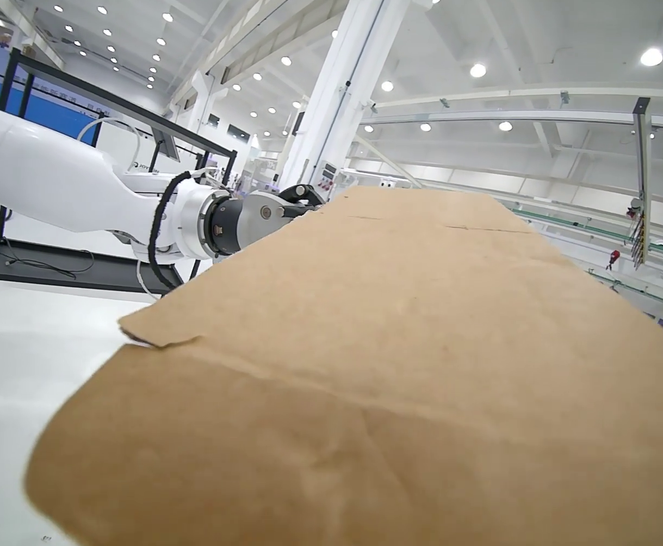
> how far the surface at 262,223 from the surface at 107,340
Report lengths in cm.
about 31.5 cm
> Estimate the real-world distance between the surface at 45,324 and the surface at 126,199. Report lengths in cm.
about 25.2 cm
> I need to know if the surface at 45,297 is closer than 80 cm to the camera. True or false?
true
